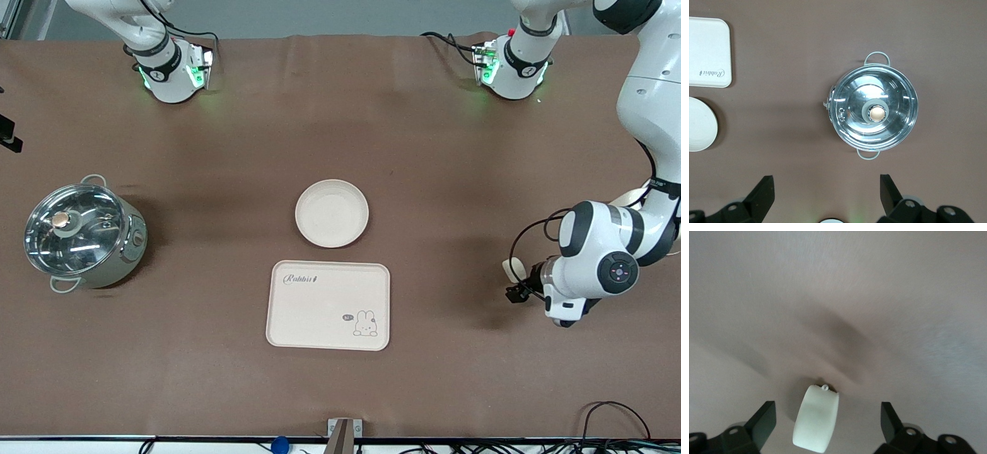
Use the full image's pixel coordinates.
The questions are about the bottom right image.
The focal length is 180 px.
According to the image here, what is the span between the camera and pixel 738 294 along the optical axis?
16.5cm

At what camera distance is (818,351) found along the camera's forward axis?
0.18 meters

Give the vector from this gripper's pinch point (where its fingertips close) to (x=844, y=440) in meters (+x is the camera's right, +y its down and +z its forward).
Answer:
(0.016, 0.050, 0.045)

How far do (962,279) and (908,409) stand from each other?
133 mm

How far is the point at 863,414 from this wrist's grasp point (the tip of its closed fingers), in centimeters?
5.0

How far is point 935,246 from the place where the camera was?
5.53 inches

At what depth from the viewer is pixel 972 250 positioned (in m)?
0.14

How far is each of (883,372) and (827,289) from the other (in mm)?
95

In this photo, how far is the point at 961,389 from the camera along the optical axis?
17.7 cm

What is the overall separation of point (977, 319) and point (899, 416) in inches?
4.70

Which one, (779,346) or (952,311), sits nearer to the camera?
(952,311)

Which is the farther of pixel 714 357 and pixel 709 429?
pixel 709 429

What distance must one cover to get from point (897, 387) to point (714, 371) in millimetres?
195

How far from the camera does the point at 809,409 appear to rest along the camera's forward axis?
161mm

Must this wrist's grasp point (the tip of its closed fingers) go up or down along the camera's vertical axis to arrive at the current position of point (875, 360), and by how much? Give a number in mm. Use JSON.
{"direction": "up", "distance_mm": 47}

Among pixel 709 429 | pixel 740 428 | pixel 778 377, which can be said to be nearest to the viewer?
pixel 740 428

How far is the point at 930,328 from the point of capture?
0.16m

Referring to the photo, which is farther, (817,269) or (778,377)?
(778,377)

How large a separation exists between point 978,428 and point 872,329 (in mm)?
158

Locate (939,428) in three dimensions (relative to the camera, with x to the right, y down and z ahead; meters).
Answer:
(0.108, 0.091, 0.194)

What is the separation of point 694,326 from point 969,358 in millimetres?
269

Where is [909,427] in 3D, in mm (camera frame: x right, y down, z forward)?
(42, 50, 107)

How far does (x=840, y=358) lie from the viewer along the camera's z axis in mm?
177

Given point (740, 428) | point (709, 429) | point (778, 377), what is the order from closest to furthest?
point (740, 428)
point (778, 377)
point (709, 429)

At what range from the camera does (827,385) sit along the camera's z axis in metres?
0.19

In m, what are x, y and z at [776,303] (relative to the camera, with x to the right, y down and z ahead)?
(-0.058, -0.038, 0.165)

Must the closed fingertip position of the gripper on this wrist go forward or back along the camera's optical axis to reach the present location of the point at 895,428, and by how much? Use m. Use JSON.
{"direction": "back", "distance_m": 0.051}
